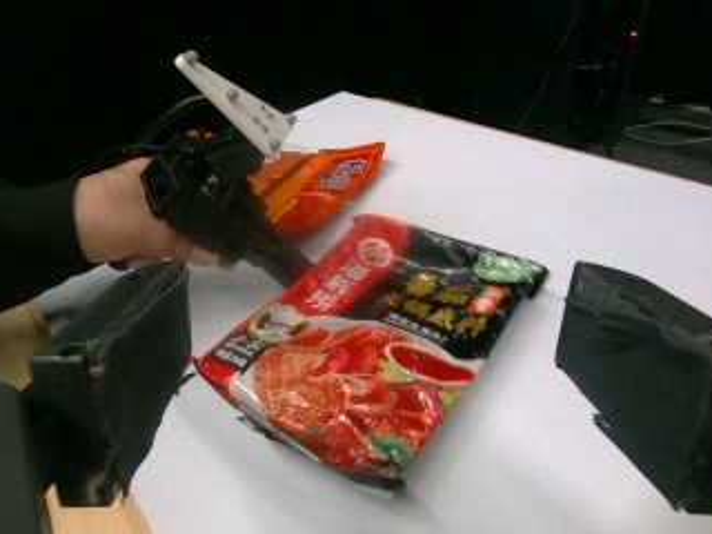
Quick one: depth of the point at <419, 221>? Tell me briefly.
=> The point at <419, 221> is at a depth of 0.440 m.
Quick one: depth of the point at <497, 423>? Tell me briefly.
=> The point at <497, 423> is at a depth of 0.274 m.
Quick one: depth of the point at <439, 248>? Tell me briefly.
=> The point at <439, 248> is at a depth of 0.355 m.
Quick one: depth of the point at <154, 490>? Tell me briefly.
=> The point at <154, 490> is at a depth of 0.259 m.
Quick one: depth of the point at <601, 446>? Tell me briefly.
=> The point at <601, 446> is at a depth of 0.258 m.
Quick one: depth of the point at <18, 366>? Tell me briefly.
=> The point at <18, 366> is at a depth of 0.352 m.
